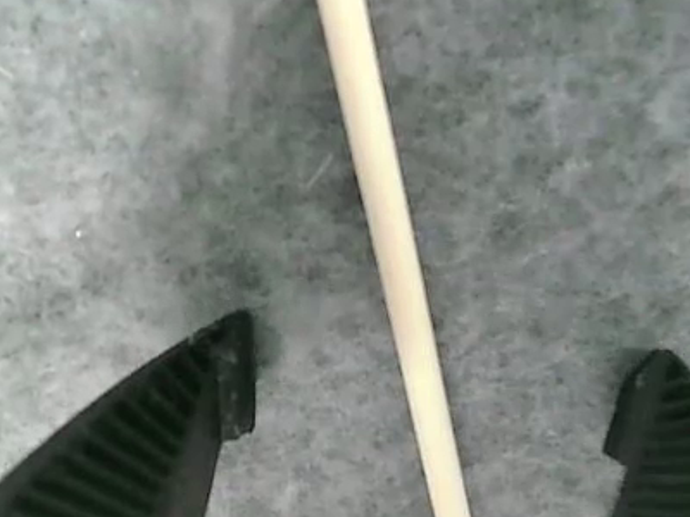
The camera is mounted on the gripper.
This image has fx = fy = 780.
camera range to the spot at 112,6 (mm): 98
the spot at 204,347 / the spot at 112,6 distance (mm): 47
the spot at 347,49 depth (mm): 97
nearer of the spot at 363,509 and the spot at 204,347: spot at 204,347
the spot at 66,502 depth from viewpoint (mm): 84
